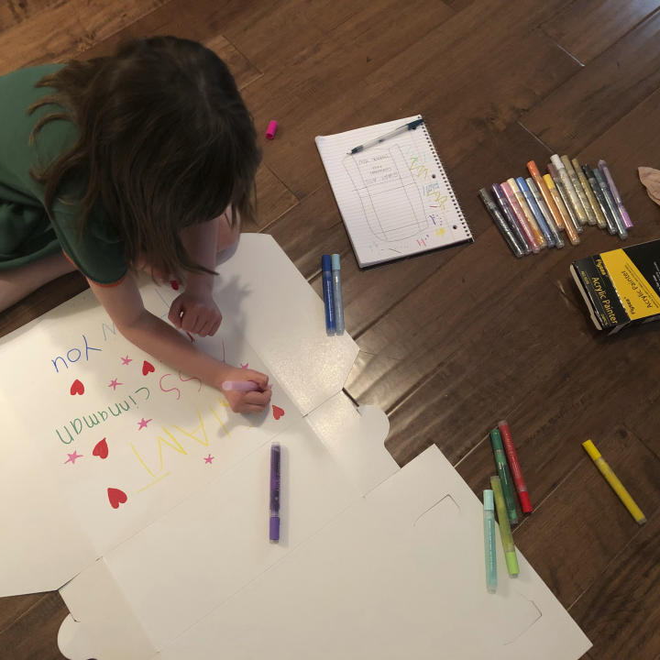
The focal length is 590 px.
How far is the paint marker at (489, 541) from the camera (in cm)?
77.1
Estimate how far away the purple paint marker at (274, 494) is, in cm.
76.1
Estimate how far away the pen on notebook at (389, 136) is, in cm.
100.7
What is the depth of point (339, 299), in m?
0.881
